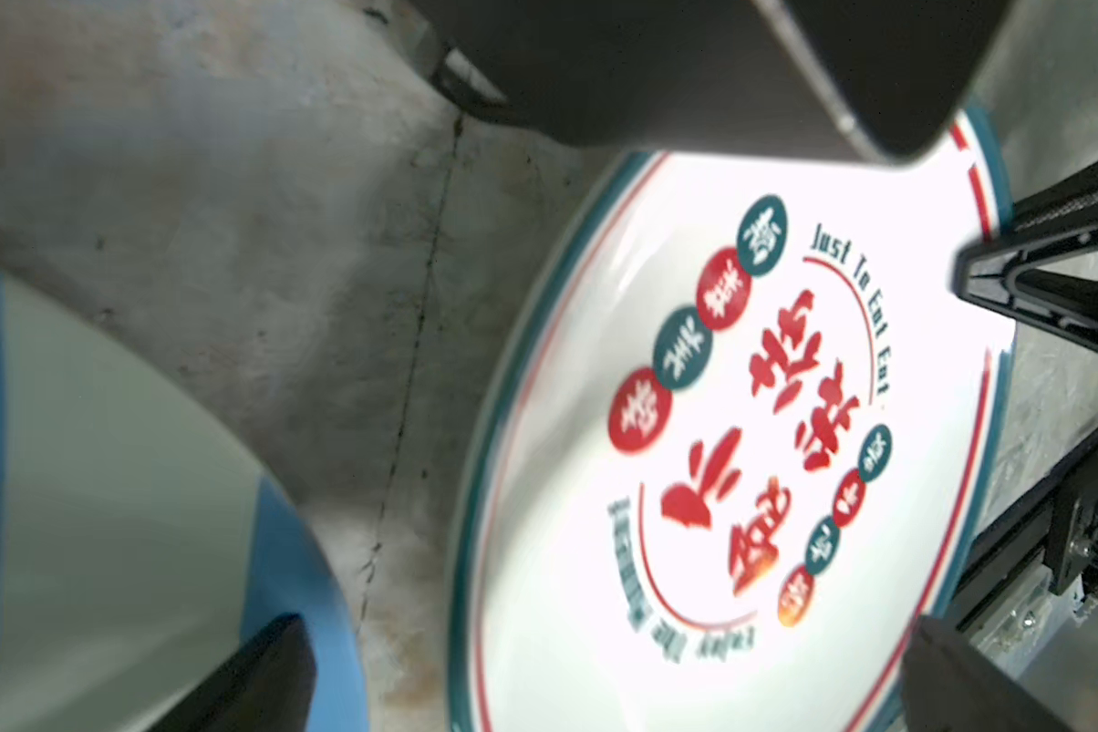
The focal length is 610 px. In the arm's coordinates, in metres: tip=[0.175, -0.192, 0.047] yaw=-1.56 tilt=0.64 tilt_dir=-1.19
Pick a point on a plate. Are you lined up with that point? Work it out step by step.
Plate: pixel (737, 433)
Spot straight below the gripper: (520, 531)
Gap right in the image ≈ 0.061 m
Gap up in the image ≈ 0.000 m
Image right, in the arm's axes = (cos(yaw), sin(yaw)) = (cos(-1.56), sin(-1.56)) = (0.011, -1.000)
Image up, in the arm's axes = (-sin(yaw), cos(yaw)) = (1.000, 0.011)
Move = gap right · image right + gap up · image up = 0.061 · (0.011, -1.000) + 0.000 · (1.000, 0.011) = (0.001, -0.061) m
New position = tip + move = (0.175, -0.192) + (0.001, -0.061) = (0.176, -0.253) m
Distance to move = √(0.001² + (-0.061)²) = 0.061 m
Lined up (within 0.02 m)? 0.061 ≥ 0.02, so no
